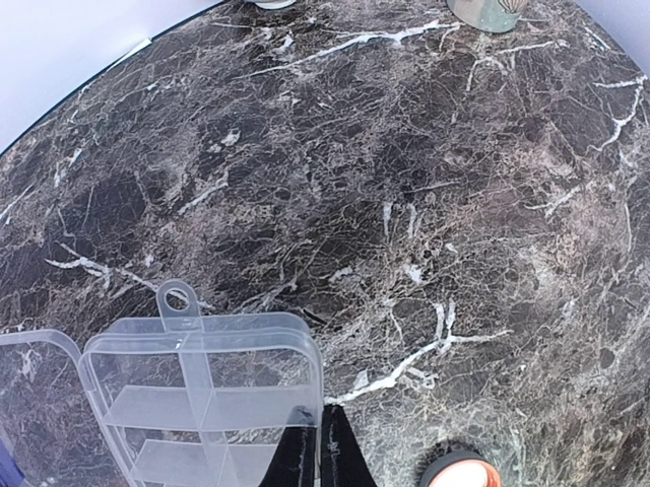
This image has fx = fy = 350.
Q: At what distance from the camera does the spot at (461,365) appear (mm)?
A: It's about 198 millimetres away.
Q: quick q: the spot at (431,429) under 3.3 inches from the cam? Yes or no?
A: No.
